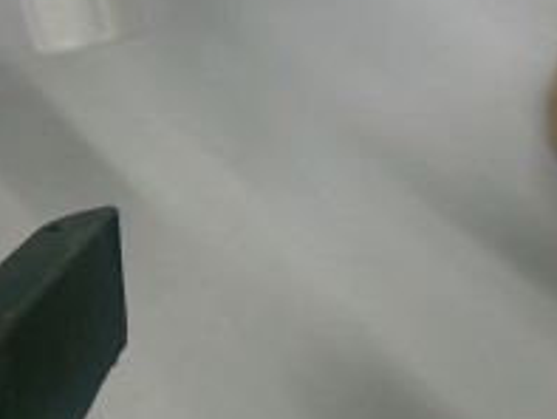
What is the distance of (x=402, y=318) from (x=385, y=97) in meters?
0.07

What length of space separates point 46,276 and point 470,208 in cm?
12.2

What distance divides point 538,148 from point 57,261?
139 mm

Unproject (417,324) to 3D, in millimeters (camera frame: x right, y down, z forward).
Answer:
(35, 29, 154)

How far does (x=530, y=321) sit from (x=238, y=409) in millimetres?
75

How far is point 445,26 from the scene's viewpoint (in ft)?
0.65

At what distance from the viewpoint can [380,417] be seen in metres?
0.15

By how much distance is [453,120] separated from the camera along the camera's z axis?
0.18m

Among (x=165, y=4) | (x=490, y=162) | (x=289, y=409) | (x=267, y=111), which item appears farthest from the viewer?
(x=165, y=4)

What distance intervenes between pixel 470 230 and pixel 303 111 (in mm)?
64

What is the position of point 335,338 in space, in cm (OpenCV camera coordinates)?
(1.5, 3.3, 15.7)

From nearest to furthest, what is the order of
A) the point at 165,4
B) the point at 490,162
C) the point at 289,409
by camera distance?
the point at 289,409
the point at 490,162
the point at 165,4

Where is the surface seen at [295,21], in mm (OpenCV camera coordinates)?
(6, -65, 211)

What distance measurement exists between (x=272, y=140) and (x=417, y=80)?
0.160ft

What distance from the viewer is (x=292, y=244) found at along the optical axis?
17.1cm

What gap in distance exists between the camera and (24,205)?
7.67 inches

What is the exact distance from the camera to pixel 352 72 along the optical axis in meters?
0.20

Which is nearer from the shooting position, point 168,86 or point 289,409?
point 289,409

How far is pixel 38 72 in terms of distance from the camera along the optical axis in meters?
0.22

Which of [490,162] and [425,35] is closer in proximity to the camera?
[490,162]

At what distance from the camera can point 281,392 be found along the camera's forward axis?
15.3cm

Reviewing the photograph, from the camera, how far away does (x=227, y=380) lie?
6.17 inches
